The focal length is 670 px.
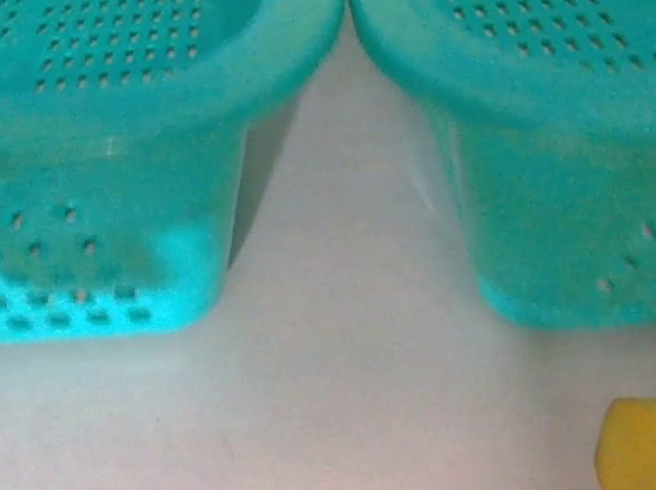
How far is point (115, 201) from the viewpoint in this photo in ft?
0.37

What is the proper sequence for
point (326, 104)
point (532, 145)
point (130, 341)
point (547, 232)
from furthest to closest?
point (326, 104), point (130, 341), point (547, 232), point (532, 145)

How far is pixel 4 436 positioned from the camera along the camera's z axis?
6.61 inches

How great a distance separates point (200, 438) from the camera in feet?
0.55

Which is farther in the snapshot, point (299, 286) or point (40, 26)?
point (40, 26)

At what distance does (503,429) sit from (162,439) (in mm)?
82

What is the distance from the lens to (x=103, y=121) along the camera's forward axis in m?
0.08

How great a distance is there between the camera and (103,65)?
26.7 cm

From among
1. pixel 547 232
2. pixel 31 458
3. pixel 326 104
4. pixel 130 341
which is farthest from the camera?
pixel 326 104

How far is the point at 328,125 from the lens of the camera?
0.796 ft

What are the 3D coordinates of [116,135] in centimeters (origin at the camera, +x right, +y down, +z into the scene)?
(-2.7, -1.4, 8.3)

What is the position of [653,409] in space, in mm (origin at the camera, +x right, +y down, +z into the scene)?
(41, 20, 91)

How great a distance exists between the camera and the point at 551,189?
4.56 inches

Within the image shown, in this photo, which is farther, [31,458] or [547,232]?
[31,458]

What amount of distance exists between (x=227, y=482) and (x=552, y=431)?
7.7cm

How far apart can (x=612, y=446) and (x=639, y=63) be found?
192 millimetres

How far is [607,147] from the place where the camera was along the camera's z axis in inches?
3.22

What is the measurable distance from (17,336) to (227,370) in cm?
5.6

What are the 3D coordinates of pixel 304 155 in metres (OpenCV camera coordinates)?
(-0.008, -0.031, 0.232)

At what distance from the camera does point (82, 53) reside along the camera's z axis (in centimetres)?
27.2

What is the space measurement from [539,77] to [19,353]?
158 millimetres
